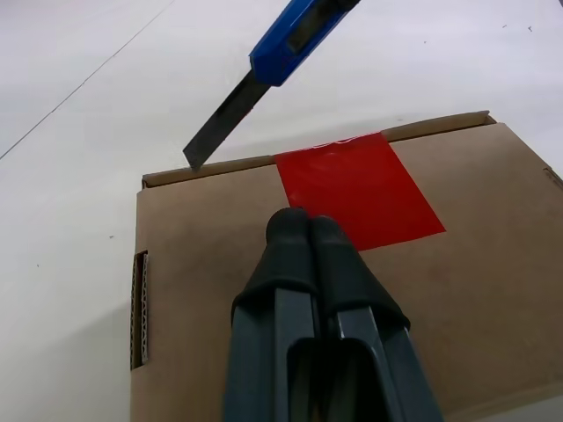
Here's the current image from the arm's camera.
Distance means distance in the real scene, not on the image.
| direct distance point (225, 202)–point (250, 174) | 1.7 centimetres |
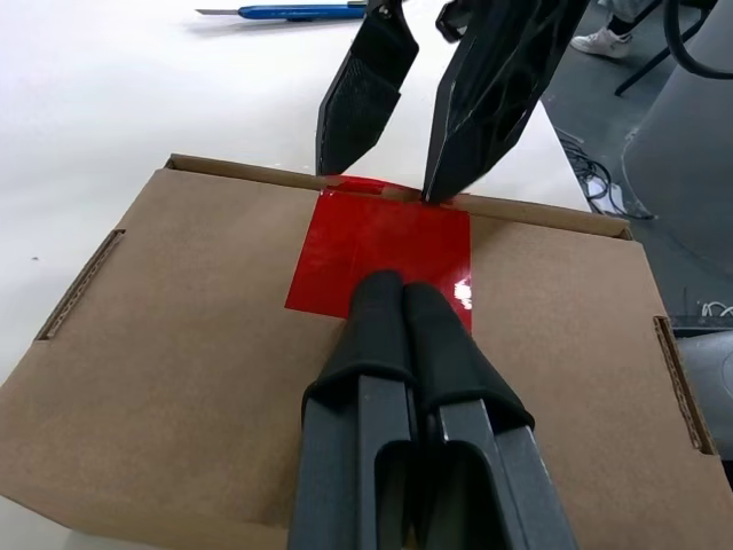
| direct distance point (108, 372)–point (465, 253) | 9.2 centimetres |
